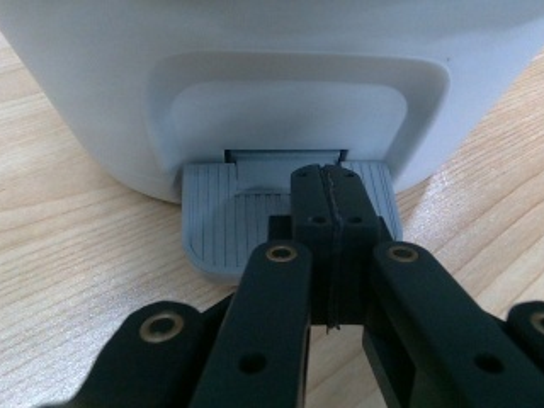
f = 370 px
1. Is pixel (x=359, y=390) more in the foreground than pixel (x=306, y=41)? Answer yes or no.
No.
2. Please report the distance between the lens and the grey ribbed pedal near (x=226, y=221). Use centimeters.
9.9
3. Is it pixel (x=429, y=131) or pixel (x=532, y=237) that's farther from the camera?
pixel (x=532, y=237)
